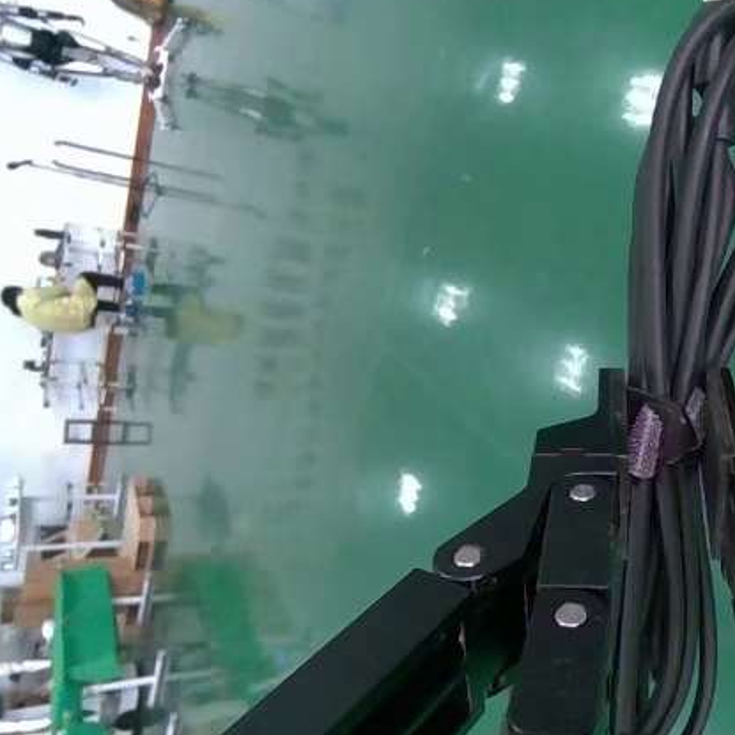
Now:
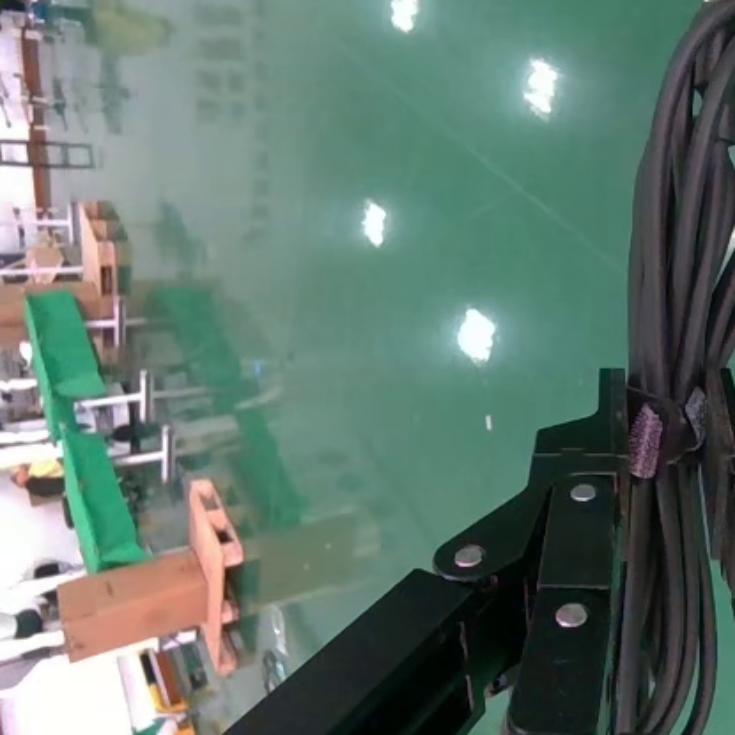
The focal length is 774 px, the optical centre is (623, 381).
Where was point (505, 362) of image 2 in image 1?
hidden
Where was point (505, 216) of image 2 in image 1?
hidden
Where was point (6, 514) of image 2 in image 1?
out of view
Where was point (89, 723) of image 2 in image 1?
out of view
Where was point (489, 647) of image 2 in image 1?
on the gripper
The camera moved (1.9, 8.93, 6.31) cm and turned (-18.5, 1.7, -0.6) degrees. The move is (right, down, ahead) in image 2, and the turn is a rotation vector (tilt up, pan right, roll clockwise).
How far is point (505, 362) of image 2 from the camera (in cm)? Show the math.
Match in image 1: hidden, so can't triangulate
Depth by eye ≈ 81.3 cm
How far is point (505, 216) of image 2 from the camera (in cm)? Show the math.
Match in image 1: hidden, so can't triangulate
Depth by eye ≈ 76.4 cm
